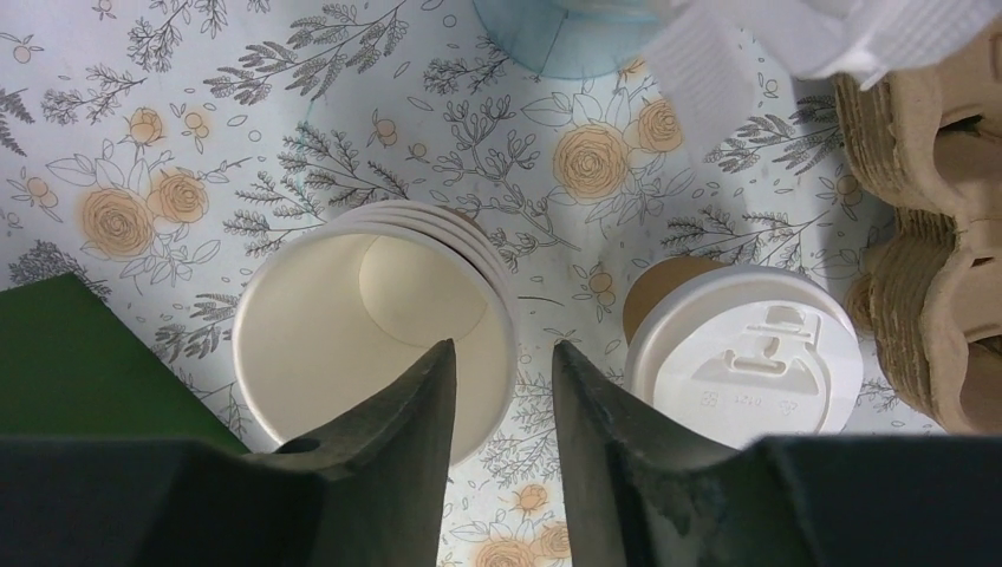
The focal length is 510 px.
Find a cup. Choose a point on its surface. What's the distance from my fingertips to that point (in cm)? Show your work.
Where the fingertips would meet: at (503, 352), depth ≈ 14.9 cm
Cup: at (742, 354), depth ≈ 18.8 cm
Forward = object depth − fingertip depth = 18.8 − 14.9 = 3.9 cm
Right of the fingertips ≈ 8.8 cm
Down from the fingertips ≈ 0.6 cm
Total distance = √(forward² + right² + down²) = √(3.9² + 8.8² + 0.6²) = 9.6 cm
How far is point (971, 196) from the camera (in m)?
0.201
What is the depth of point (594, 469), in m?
0.082
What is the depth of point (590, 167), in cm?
26.7
